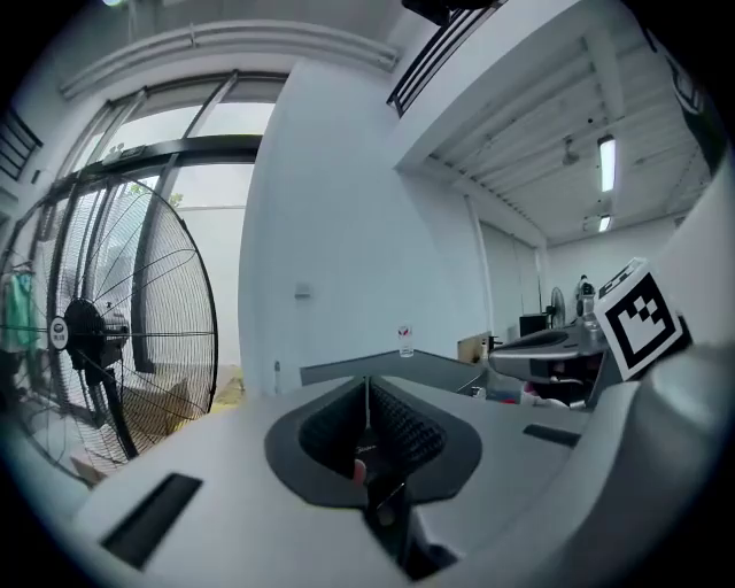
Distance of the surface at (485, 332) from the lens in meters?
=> approx. 1.82 meters
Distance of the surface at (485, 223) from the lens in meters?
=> approx. 2.49 meters
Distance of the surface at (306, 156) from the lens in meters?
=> approx. 1.20 meters
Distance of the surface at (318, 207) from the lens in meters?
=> approx. 1.20 meters
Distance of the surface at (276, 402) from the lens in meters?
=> approx. 0.07 meters
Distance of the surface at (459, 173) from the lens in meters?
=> approx. 1.89 meters
